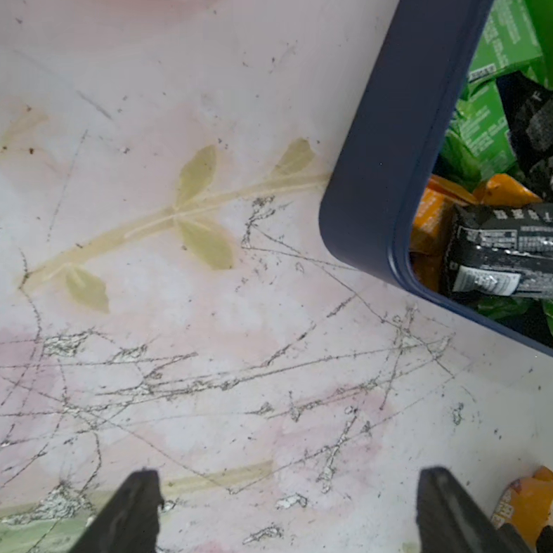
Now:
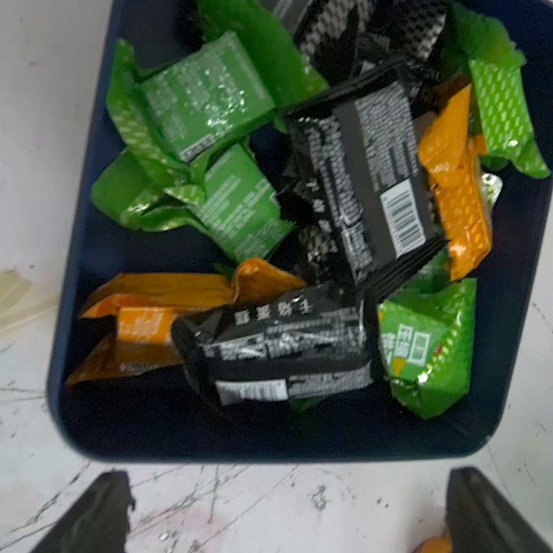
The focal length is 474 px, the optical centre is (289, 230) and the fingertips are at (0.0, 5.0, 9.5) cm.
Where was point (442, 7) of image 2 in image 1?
out of view
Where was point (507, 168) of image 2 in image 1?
out of view
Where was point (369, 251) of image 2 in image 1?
out of view
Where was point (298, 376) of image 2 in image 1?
[533, 272]
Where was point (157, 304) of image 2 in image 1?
[438, 188]
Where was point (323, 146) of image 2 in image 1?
out of view
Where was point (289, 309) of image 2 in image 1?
[536, 216]
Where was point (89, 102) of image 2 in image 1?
[388, 18]
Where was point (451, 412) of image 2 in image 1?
out of view
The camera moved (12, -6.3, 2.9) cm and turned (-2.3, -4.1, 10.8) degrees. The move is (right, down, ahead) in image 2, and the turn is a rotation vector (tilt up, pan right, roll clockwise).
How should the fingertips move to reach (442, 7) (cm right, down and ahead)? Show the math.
Match in image 1: out of view, so can't triangulate
Estimated depth ≈ 19.7 cm
Right of the camera ≈ 6.4 cm
Down from the camera ≈ -8.7 cm
Offset = (right, down, depth) - fingertips = (6.4, -8.7, 19.7) - (0.0, 5.0, 9.5) = (6.4, -13.7, 10.2) cm
Between the fingers? no
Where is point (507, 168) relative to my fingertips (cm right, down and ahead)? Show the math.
Match in image 1: out of view, so can't triangulate
Estimated depth ≈ 22.1 cm
Right of the camera ≈ 10.2 cm
Down from the camera ≈ -2.7 cm
Offset = (right, down, depth) - fingertips = (10.2, -2.7, 22.1) - (0.0, 5.0, 9.5) = (10.2, -7.7, 12.6) cm
Between the fingers? no
